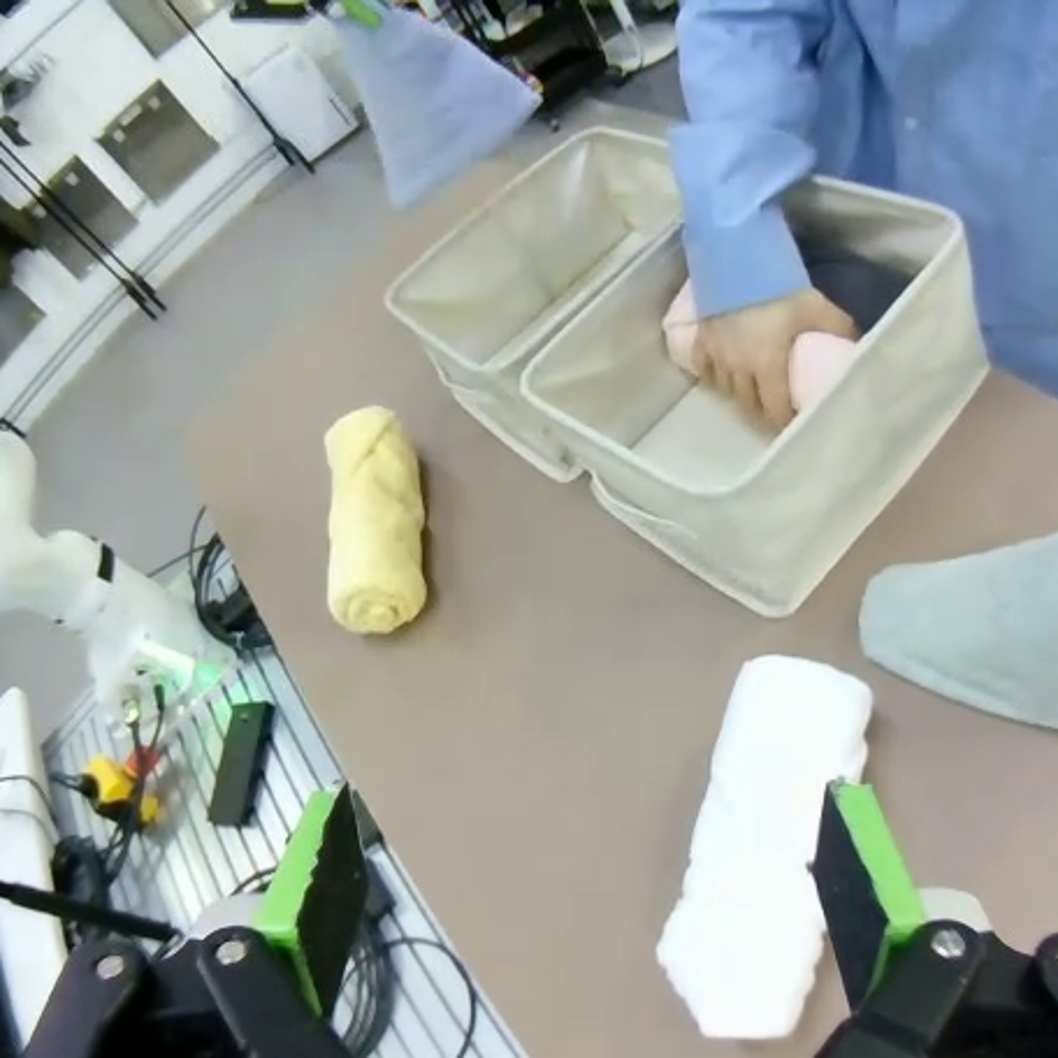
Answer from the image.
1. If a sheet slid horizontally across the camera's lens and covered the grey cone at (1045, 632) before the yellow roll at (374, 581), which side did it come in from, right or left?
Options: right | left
right
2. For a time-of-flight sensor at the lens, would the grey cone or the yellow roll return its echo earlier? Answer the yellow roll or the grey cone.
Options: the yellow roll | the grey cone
the grey cone
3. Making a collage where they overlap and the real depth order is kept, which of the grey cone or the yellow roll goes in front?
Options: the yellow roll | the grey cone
the grey cone
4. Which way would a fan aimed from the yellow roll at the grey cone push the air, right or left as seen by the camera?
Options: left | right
right
